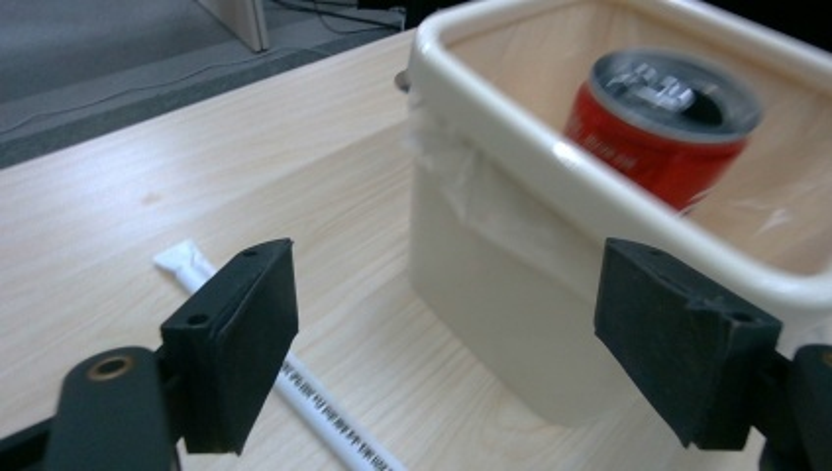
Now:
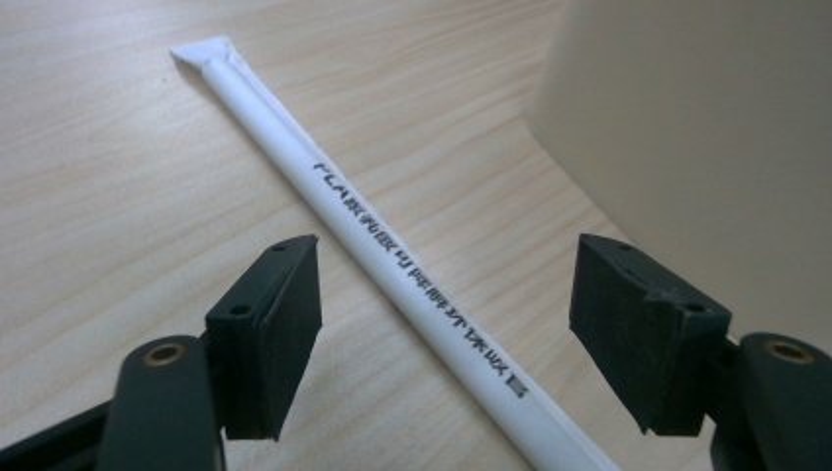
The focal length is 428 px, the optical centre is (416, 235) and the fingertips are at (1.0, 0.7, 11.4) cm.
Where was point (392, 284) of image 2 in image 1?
[312, 421]
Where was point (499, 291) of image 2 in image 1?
[387, 410]
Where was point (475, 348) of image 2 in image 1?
[365, 457]
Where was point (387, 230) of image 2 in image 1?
[309, 379]
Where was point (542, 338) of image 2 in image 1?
[416, 440]
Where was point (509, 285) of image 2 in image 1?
[394, 405]
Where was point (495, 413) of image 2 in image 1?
out of view
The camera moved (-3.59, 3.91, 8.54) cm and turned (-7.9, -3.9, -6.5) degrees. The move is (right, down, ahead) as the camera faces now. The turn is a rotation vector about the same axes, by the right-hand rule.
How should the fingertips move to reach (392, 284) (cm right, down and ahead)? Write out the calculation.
Same point in image 1: (312, 421)
Lens distortion: small
With the camera's turn undone = (312, 421) rotated by (7.9, 3.9, 6.5) degrees = (331, 342)
Parallax in x = 331 - 392 = -61 px
Pixels from centre = 331 - 416 = -85 px
Depth = (focal length × move right - pixels from centre × move ahead) / parallax = (428 × (-3.59) - (-85) × 8.54) / (-61) = (-1536.52 - (-725.9)) / (-61) = -810.62 / (-61) = 13.3 cm
Right of the camera = (x - centre x) × depth / focal length = (392 - 416) × 13.3 / 428 = -0.7 cm
Down from the camera = (y - centre y) × depth / focal length = (284 - 235) × 13.3 / 428 = 1.5 cm
Offset = (right, down, depth) - fingertips = (-0.7, 1.5, 13.3) - (1.0, 0.7, 11.4) = (-1.7, 0.8, 1.9) cm
Is that point where the fingertips would close? no
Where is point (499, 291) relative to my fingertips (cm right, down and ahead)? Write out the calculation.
Same point in image 1: (387, 410)
Lens distortion: small
With the camera's turn undone = (387, 410) rotated by (7.9, 3.9, 6.5) degrees = (401, 341)
Parallax in x = 401 - 499 = -98 px
Pixels from centre = 401 - 416 = -15 px
Depth = (focal length × move right - pixels from centre × move ahead) / parallax = (428 × (-3.59) - (-15) × 8.54) / (-98) = (-1536.52 - (-128.1)) / (-98) = -1408.42 / (-98) = 14.4 cm
Right of the camera = (x - centre x) × depth / focal length = (499 - 416) × 14.4 / 428 = 2.8 cm
Down from the camera = (y - centre y) × depth / focal length = (291 - 235) × 14.4 / 428 = 1.9 cm
Offset = (right, down, depth) - fingertips = (2.8, 1.9, 14.4) - (1.0, 0.7, 11.4) = (1.8, 1.2, 3.0) cm
Is that point where the fingertips would close? no
